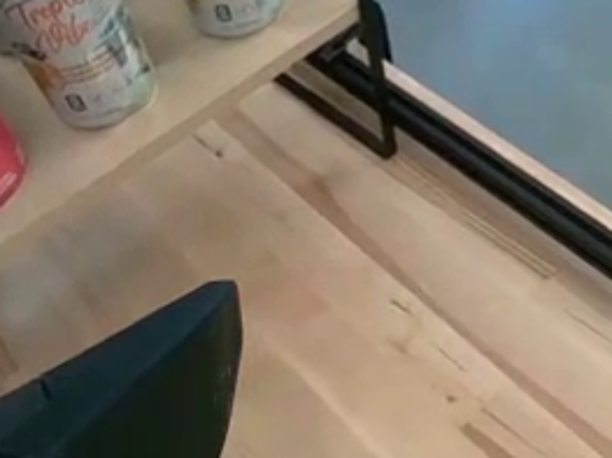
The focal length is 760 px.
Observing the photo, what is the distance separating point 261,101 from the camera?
0.63 m

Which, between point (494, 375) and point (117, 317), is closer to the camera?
point (494, 375)

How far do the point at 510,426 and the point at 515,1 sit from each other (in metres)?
1.75

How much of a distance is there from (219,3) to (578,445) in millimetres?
320

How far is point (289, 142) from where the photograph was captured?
23.51 inches

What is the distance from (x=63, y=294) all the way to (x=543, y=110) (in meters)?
1.41

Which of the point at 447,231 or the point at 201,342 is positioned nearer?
the point at 201,342

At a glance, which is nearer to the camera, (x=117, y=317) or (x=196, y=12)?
(x=196, y=12)

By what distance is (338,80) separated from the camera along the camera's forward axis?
0.62 m

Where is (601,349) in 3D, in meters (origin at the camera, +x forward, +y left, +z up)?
(0.442, -0.180, -0.075)

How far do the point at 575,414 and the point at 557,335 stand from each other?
5.1 cm

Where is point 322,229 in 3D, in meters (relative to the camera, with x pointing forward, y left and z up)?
(0.540, -0.014, 0.000)

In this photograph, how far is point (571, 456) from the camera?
1.348 feet

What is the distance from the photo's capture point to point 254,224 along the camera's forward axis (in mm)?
555

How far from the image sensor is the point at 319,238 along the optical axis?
1.760 ft

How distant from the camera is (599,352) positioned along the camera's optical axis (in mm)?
441

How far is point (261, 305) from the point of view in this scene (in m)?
0.51

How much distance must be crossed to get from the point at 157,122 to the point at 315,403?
189mm

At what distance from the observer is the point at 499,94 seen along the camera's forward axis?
1773mm

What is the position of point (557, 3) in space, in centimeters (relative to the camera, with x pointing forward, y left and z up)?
(192.6, -67.8, 61.1)

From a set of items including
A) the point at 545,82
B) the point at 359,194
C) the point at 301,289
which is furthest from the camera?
the point at 545,82

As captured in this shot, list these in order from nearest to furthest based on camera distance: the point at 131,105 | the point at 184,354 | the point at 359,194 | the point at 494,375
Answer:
the point at 184,354
the point at 131,105
the point at 494,375
the point at 359,194

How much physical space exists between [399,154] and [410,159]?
0.01 metres
